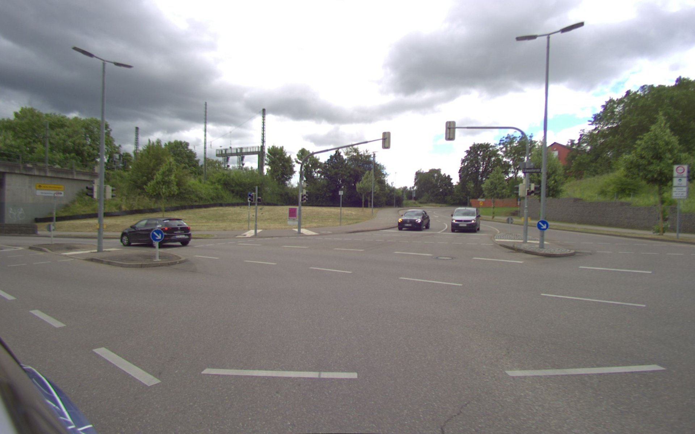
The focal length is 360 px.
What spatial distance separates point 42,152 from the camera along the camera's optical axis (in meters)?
57.2

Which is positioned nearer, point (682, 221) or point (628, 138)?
point (682, 221)

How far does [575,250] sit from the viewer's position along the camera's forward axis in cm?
1346

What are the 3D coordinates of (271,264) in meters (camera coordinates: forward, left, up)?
(11.52, 2.24, -1.53)

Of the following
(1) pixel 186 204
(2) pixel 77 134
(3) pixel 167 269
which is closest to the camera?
(3) pixel 167 269

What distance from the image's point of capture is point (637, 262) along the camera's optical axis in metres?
10.4

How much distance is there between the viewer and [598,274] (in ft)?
28.0

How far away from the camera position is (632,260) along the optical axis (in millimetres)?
10944

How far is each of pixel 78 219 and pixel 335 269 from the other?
35.0 m

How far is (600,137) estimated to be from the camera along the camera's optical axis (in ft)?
181

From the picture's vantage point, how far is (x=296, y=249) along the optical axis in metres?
16.6

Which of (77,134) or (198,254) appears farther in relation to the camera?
(77,134)

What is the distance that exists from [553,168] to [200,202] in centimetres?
3990

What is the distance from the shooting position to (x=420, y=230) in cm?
2778

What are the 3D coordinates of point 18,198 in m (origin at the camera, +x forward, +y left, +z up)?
(33.34, 29.91, 1.60)

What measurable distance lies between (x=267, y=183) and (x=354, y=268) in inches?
1935

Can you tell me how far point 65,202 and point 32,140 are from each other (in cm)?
3521

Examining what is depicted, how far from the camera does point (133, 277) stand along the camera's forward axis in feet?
31.3

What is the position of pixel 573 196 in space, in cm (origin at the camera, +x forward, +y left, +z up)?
(4277, -2747, 225)

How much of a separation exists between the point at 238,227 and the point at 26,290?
72.8 ft

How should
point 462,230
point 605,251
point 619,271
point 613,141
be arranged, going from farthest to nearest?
point 613,141, point 462,230, point 605,251, point 619,271

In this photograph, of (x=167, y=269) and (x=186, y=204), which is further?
(x=186, y=204)

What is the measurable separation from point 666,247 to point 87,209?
146 feet
